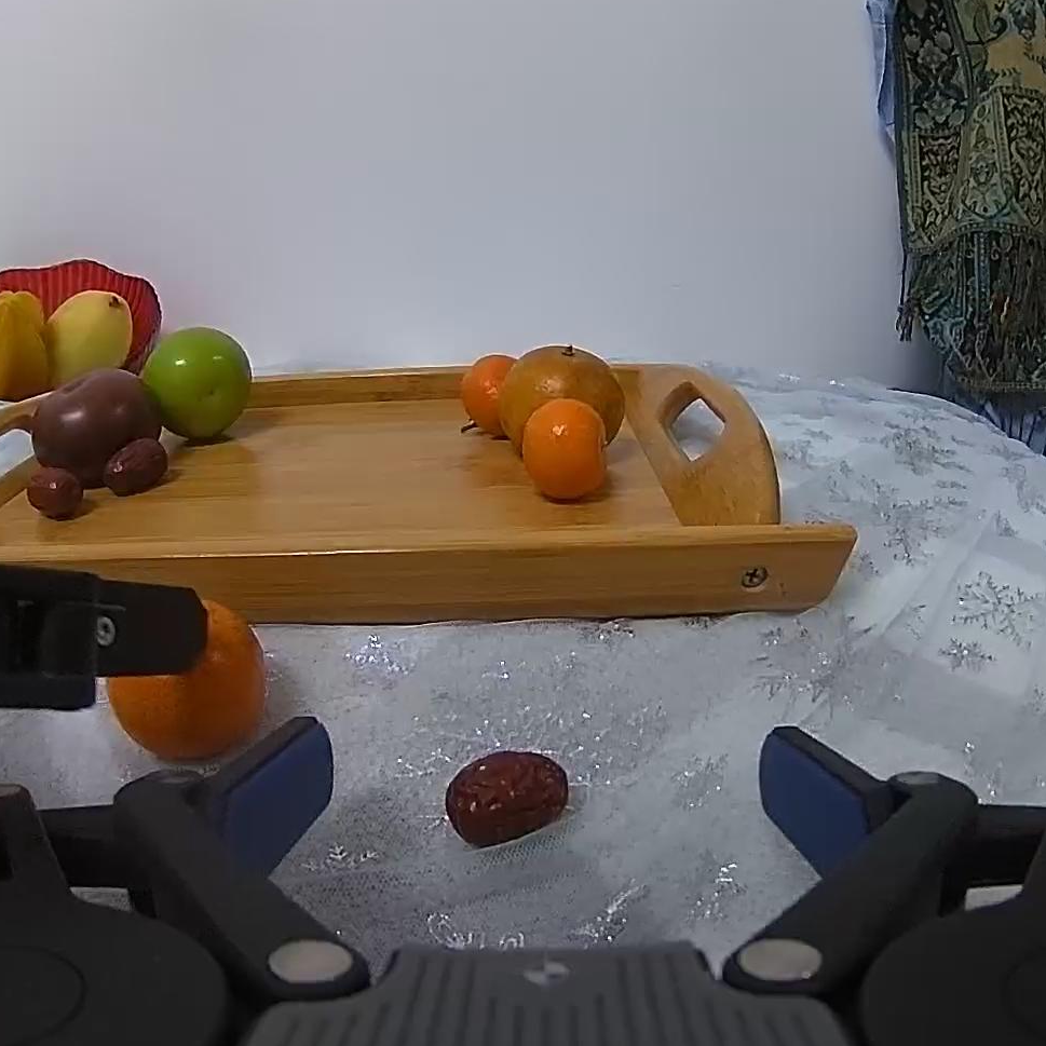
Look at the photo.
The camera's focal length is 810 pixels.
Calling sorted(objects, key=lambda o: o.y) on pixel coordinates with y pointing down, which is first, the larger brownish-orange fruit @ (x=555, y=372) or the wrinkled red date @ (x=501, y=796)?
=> The larger brownish-orange fruit.
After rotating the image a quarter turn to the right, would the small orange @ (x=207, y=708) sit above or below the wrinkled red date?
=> Above.
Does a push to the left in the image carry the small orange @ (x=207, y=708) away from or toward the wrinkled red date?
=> Away from.
